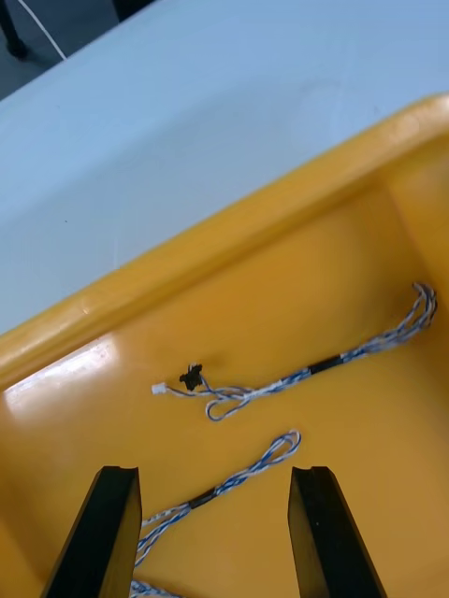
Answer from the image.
What's the camera's distance to the surface at (153, 560)? Give it in millimetres.
=> 228 mm.
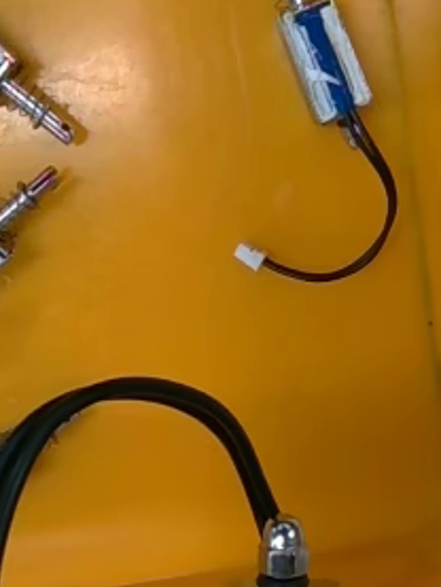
What's the camera's distance to the surface at (90, 20)? Give it in millimetres.
=> 228 mm.
